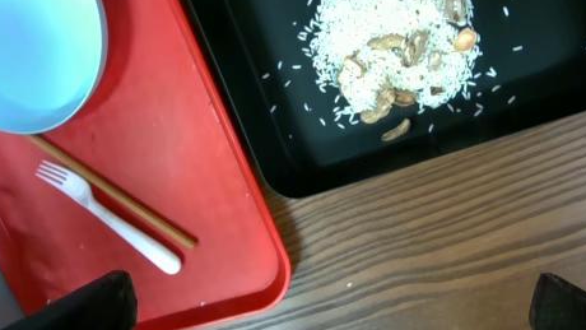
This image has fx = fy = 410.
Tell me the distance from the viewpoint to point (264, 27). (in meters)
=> 0.320 meters.
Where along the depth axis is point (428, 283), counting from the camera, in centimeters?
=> That's 34.7 centimeters.
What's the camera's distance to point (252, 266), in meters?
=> Maybe 0.386 meters.
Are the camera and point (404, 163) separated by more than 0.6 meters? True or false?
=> False
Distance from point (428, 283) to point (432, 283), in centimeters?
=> They're about 0.3 centimeters apart.
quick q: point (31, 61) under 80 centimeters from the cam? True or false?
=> True
